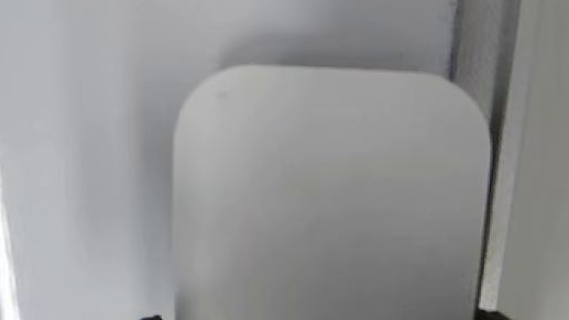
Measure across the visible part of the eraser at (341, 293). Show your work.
Real span: about 6.1 cm
Edges: (177, 293), (476, 293)
Span in the image = 476 - 177 = 299 px
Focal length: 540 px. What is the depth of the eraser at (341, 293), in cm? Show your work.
Distance from the camera = focal length * real span / span in the image = 540 * 6.1 / 299 = 11.0 cm
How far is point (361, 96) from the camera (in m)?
0.102
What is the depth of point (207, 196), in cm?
10.6
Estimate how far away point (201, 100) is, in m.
0.103
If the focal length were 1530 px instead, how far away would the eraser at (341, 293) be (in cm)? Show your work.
Distance from the camera = focal length * real span / span in the image = 1530 * 6.1 / 299 = 31.2 cm
